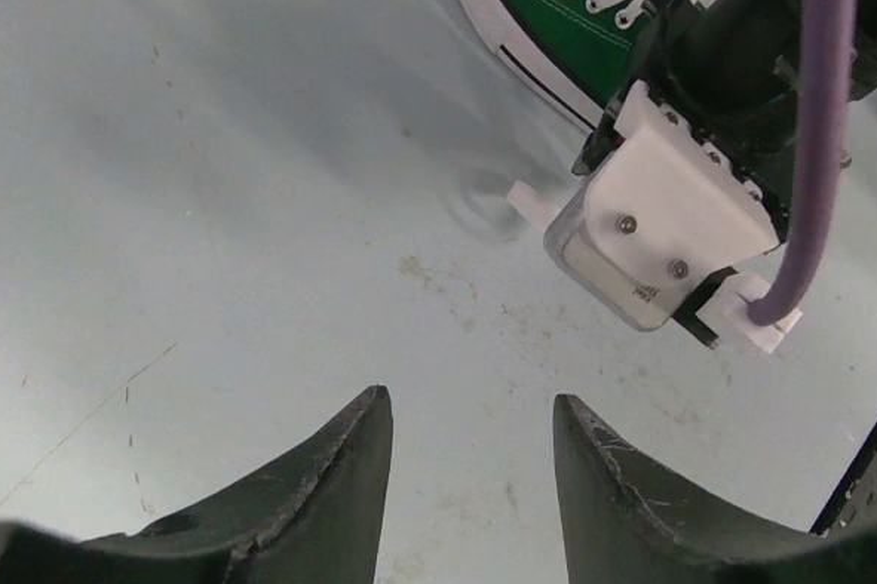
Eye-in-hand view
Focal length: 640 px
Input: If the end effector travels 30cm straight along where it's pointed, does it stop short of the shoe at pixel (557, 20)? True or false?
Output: False
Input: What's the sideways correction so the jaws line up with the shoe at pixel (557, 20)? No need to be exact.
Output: 5cm to the right
